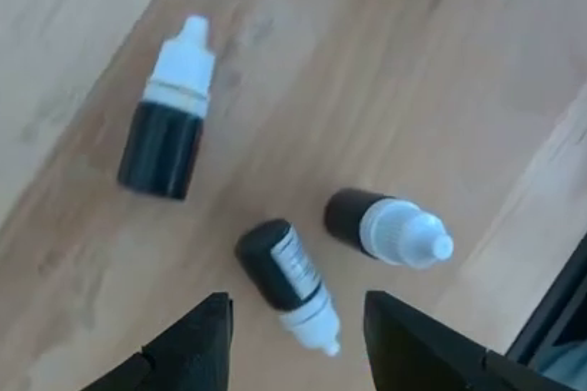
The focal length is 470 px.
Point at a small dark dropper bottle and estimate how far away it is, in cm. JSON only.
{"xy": [166, 128], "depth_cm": 11.9}
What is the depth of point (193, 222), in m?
0.144
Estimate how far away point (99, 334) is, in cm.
14.3
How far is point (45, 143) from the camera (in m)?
0.128
